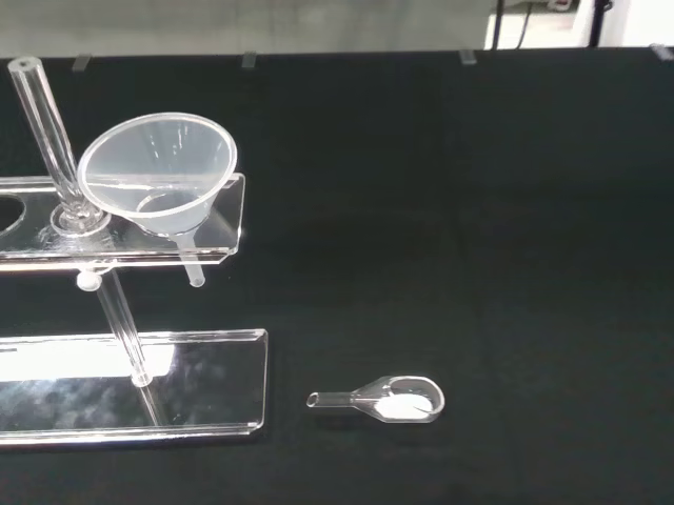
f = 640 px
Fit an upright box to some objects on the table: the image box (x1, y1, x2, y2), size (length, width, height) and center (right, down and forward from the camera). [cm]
clear glass scoop: [306, 376, 444, 423], [10.6, 3.0, 2.0], [3.1, 11.7, 50.5] cm

